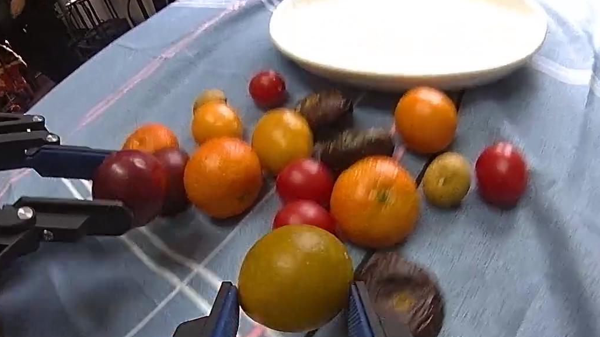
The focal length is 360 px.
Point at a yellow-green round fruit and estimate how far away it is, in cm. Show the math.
Pixel: (295, 270)
Edge pixels: (281, 332), (309, 224)
Span in pixels = √((309 − 281)² + (332 − 224)²) = 112 px
Physical span ≈ 3.7 cm
Depth = focal length × physical span / span in pixels = 360 × 3.7 / 112 = 11.9 cm
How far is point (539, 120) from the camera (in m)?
0.202
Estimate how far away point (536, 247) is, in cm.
15.0
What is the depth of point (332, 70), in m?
0.231
